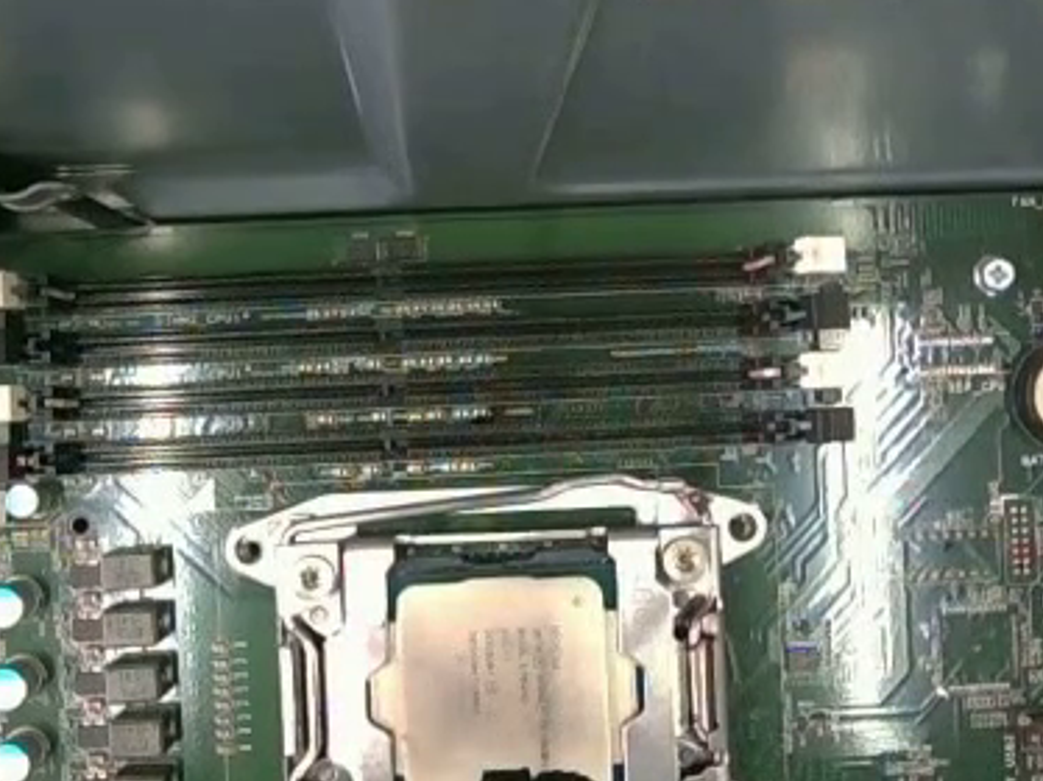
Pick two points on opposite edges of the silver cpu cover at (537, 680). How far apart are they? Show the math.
Physical size ≈ 8.3 cm
Edges: (282, 696), (724, 669)
Size in the image = √((724 − 282)² + (696 − 669)²) = 443 px
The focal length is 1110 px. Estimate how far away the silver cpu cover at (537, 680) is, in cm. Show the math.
Depth = focal length × physical size / size in the image = 1110 × 8.3 / 443 = 20.8 cm
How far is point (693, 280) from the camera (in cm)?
21.1
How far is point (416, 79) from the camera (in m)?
0.141
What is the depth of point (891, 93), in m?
0.153
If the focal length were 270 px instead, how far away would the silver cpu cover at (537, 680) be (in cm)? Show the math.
Depth = focal length × physical size / size in the image = 270 × 8.3 / 443 = 5.1 cm
